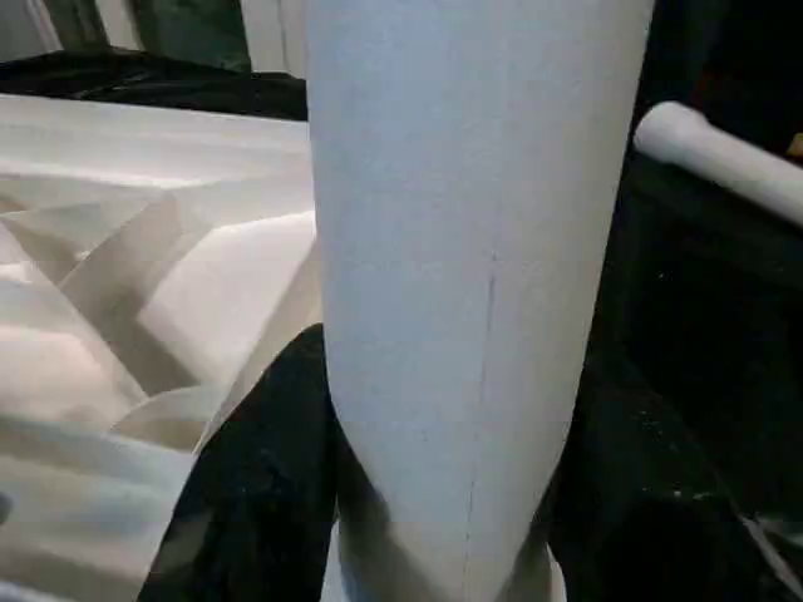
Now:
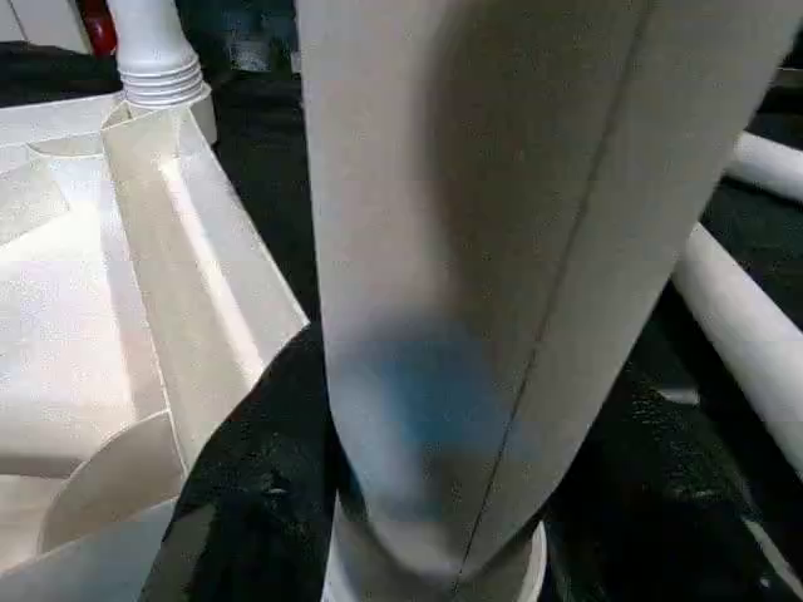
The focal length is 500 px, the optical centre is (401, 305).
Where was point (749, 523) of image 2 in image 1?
on the gripper
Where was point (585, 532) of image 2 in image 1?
on the gripper
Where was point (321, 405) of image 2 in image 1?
on the gripper
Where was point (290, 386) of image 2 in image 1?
on the gripper
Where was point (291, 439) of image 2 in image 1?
on the gripper
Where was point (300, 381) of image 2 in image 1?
on the gripper
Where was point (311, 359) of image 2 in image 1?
on the gripper
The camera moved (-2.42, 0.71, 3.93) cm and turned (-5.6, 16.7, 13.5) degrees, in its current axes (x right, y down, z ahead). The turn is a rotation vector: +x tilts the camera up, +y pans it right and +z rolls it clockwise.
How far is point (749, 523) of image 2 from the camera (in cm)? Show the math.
Same point in image 1: it moves with the camera, so can't triangulate
Depth by eye ≈ 5.9 cm
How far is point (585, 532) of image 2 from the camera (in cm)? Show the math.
Same point in image 1: it moves with the camera, so can't triangulate
Depth by eye ≈ 7.4 cm
